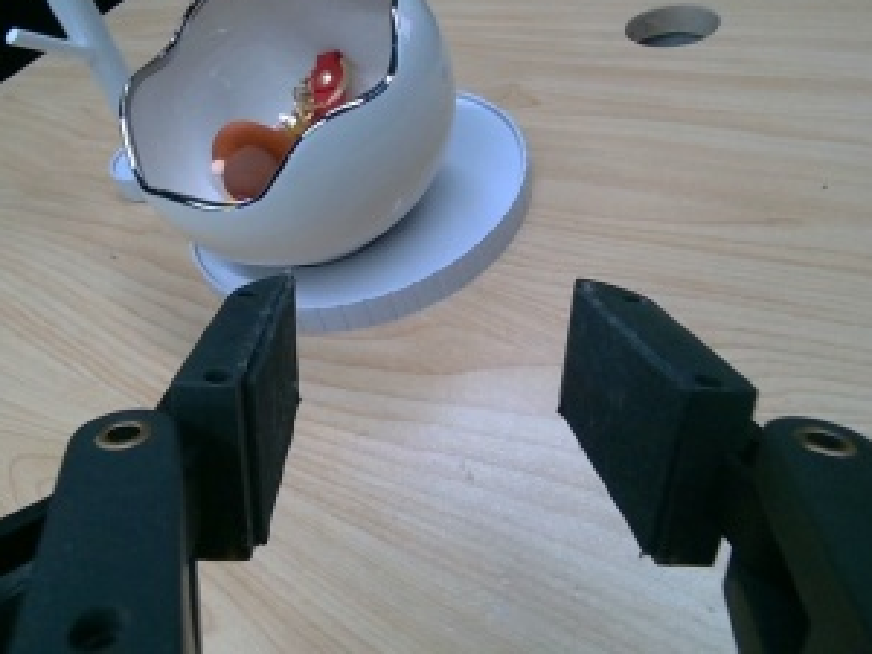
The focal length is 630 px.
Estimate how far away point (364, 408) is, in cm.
23.2
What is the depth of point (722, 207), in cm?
25.4
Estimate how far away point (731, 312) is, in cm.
22.1
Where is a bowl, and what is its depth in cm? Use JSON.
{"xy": [300, 62], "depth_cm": 30.4}
